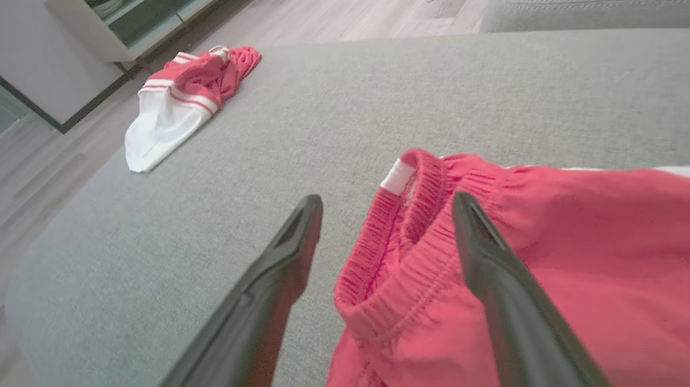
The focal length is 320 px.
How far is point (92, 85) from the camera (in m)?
1.73
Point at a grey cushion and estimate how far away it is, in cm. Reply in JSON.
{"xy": [573, 98], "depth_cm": 22.6}
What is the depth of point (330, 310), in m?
0.19
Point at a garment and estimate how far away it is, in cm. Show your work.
Location: (182, 95)
Endpoints: (125, 146), (234, 49)
Span in pixels = sqrt((234 - 125)^2 + (146 - 49)^2) = 146 px
Physical span: about 18.9 cm
Depth = focal length * physical span / span in pixels = 320 * 18.9 / 146 = 41.4 cm
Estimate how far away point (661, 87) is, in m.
0.21
